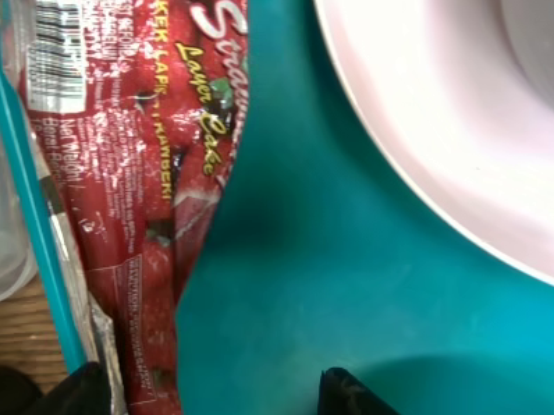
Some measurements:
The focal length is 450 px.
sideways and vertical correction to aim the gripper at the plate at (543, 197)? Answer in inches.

Right by 3.4 inches, then up by 1.1 inches

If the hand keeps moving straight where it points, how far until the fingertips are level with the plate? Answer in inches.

1.4 inches

